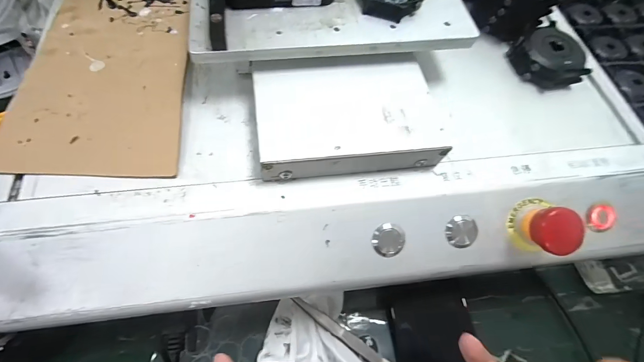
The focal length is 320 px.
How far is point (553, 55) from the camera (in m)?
0.25
